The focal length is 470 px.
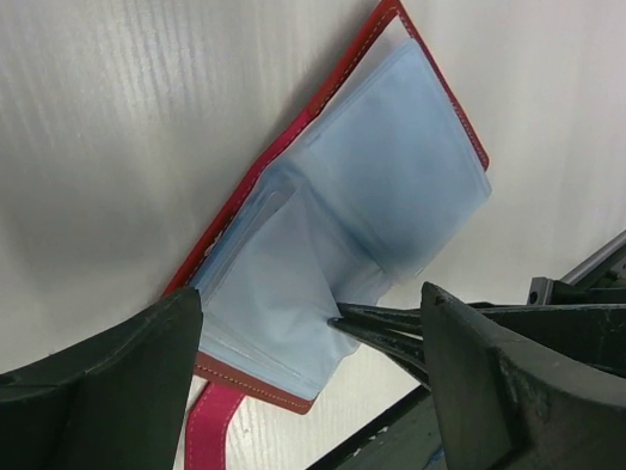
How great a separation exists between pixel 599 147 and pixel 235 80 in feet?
1.061

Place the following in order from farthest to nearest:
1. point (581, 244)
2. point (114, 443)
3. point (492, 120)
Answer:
point (581, 244) > point (492, 120) > point (114, 443)

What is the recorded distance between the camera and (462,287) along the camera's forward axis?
292mm

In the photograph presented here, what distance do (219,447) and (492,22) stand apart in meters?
0.232

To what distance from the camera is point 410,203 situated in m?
0.214

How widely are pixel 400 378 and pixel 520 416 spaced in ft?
0.685

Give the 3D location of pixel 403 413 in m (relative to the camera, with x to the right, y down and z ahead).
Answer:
(0.057, 0.112, 0.292)

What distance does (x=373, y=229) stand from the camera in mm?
204

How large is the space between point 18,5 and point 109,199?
0.175ft

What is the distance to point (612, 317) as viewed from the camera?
0.139m

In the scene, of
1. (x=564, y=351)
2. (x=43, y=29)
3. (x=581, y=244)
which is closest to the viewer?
(x=43, y=29)

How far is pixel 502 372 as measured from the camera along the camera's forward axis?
0.085 m

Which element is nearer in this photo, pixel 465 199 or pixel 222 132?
pixel 222 132

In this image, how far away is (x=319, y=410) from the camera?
0.775ft

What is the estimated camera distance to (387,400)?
0.277m

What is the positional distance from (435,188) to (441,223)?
0.068ft

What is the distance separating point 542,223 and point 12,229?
327mm

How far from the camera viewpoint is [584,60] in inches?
11.89

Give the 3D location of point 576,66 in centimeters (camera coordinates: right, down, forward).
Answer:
(16.7, -10.7, 29.6)

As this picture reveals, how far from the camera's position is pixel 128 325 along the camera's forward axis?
10.6cm

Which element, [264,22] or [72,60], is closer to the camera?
[72,60]

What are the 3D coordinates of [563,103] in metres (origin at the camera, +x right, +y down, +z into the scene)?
(0.161, -0.085, 0.301)

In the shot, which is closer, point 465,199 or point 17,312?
point 17,312
